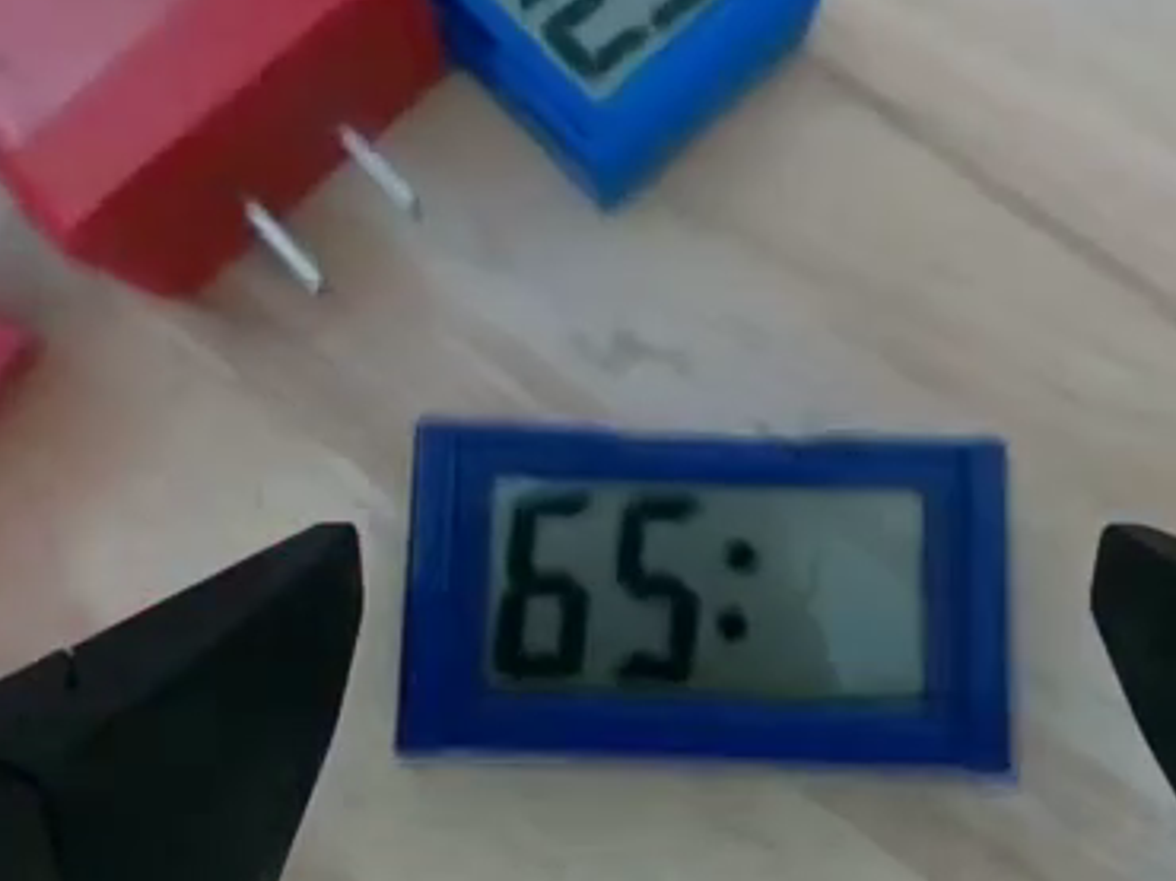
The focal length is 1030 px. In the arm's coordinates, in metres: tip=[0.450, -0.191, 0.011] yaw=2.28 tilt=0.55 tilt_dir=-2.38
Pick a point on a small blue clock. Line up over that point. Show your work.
Small blue clock: at (713, 589)
Going straight down, the gripper lands at: (726, 558)
Offset right in the image ≈ -0.002 m
Offset up in the image ≈ -0.004 m
Image right, in the arm's axes = (cos(yaw), sin(yaw)) = (cos(2.28), sin(2.28)) = (-0.651, 0.759)
Image up, in the arm's axes = (-sin(yaw), cos(yaw)) = (-0.759, -0.651)
Move = offset right × image right + offset up × image up = -0.002 × (-0.651, 0.759) + (-0.004) × (-0.759, -0.651) = (0.004, 0.001) m
Goal = tip + move = (0.450, -0.191) + (0.004, 0.001) = (0.454, -0.190) m
Distance to move = √(0.004² + 0.001²) = 0.004 m
Lined up before moving (within 0.02 m)? 0.004 < 0.02, so yes
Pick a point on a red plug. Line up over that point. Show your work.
Red plug: at (84, 17)
Going straight down, the gripper lands at: (726, 558)
Offset right in the image ≈ -0.060 m
Offset up in the image ≈ 0.049 m
Image right, in the arm's axes = (cos(yaw), sin(yaw)) = (cos(2.28), sin(2.28)) = (-0.651, 0.759)
Image up, in the arm's axes = (-sin(yaw), cos(yaw)) = (-0.759, -0.651)
Move = offset right × image right + offset up × image up = -0.060 × (-0.651, 0.759) + 0.049 × (-0.759, -0.651) = (0.002, -0.077) m
Goal = tip + move = (0.450, -0.191) + (0.002, -0.077) = (0.452, -0.268) m
Distance to move = √(0.002² + (-0.077)²) = 0.077 m
Lined up before moving (within 0.02 m)? 0.077 ≥ 0.02, so no
